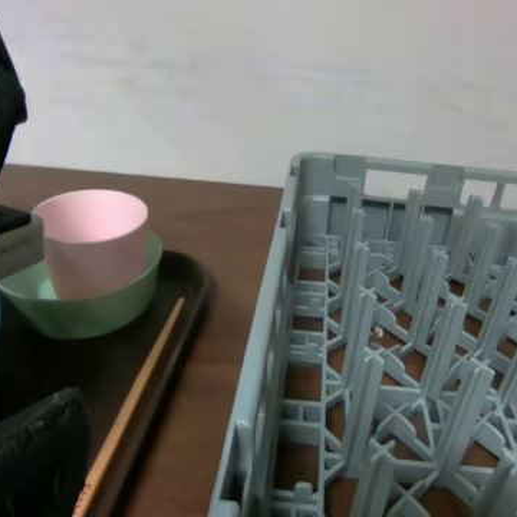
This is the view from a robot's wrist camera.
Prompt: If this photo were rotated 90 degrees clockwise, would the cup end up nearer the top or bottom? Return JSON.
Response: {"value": "top"}

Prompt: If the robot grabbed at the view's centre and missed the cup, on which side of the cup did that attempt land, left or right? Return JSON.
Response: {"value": "right"}

